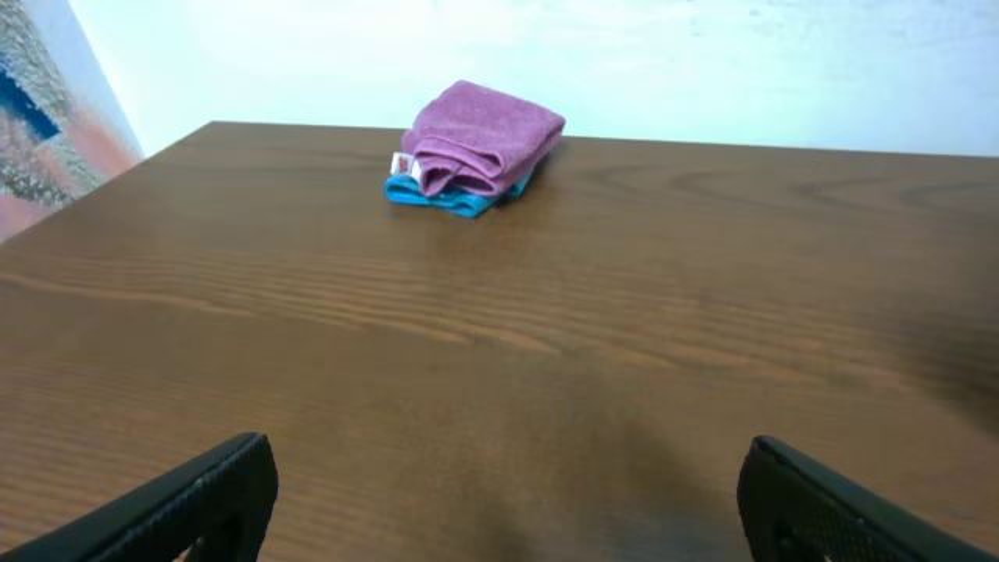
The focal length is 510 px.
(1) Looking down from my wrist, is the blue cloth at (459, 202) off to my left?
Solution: Yes
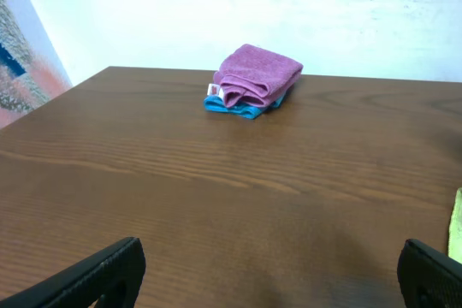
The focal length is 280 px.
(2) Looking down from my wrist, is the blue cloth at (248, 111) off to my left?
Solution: Yes
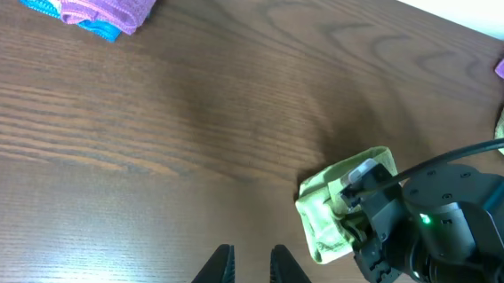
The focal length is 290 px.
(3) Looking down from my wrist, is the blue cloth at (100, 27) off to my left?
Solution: Yes
